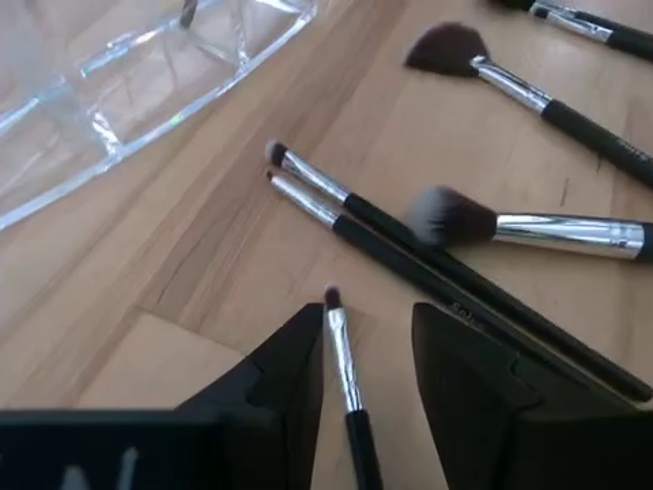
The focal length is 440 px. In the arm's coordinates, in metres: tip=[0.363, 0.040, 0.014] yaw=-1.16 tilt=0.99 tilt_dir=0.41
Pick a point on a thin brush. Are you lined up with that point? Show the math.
Thin brush: at (343, 361)
Going straight down, the gripper lands at: (365, 359)
Error right in the picture: about -0.006 m
Error up in the picture: about -0.002 m
Picture right, in the arm's axes = (cos(yaw), sin(yaw)) = (cos(-1.16), sin(-1.16)) = (0.399, -0.917)
Picture up, in the arm's axes = (-sin(yaw), cos(yaw)) = (0.917, 0.399)
Move = error right * picture right + error up * picture up = -0.006 * (0.399, -0.917) + (-0.002) * (0.917, 0.399) = (-0.004, 0.005) m
Target = tip + move = (0.363, 0.040) + (-0.004, 0.005) = (0.359, 0.045) m
Distance to move = sqrt((-0.004)^2 + 0.005^2) = 0.006 m
Lined up (within 0.02 m)? 0.006 < 0.02, so yes
